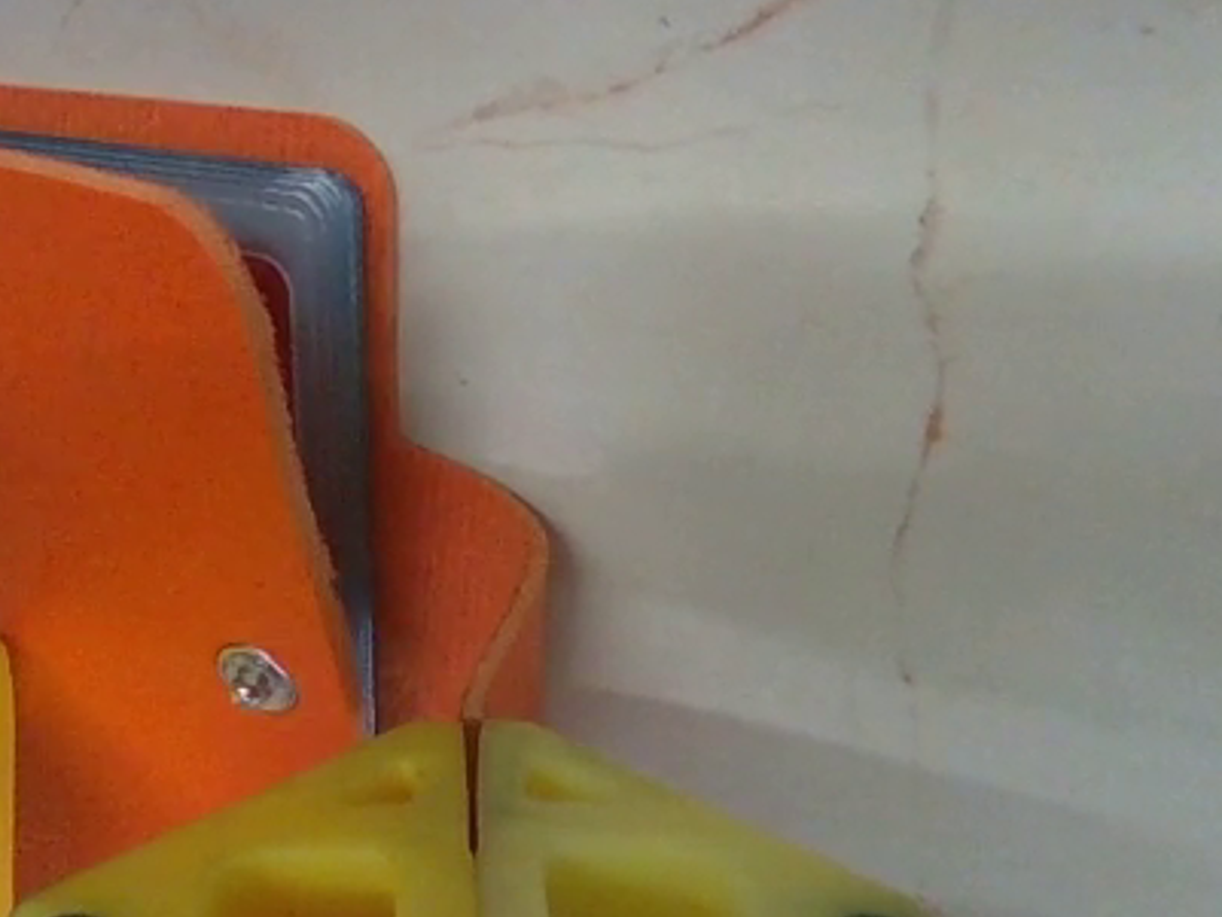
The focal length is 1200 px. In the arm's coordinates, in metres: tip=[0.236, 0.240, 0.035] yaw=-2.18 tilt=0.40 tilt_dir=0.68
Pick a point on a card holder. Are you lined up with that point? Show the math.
Card holder: at (22, 342)
Going straight down, the gripper lands at: (561, 633)
Offset right in the picture ≈ -0.044 m
Offset up in the picture ≈ 0.029 m
Picture right, in the arm's axes = (cos(yaw), sin(yaw)) = (cos(-2.18), sin(-2.18)) = (-0.572, -0.820)
Picture up, in the arm's axes = (-sin(yaw), cos(yaw)) = (0.820, -0.572)
Move = offset right × picture right + offset up × picture up = -0.044 × (-0.572, -0.820) + 0.029 × (0.820, -0.572) = (0.049, 0.019) m
New position = tip + move = (0.236, 0.240) + (0.049, 0.019) = (0.285, 0.259) m
Length of the move = √(0.049² + 0.019²) = 0.053 m
Lined up (within 0.02 m)? 0.053 ≥ 0.02, so no
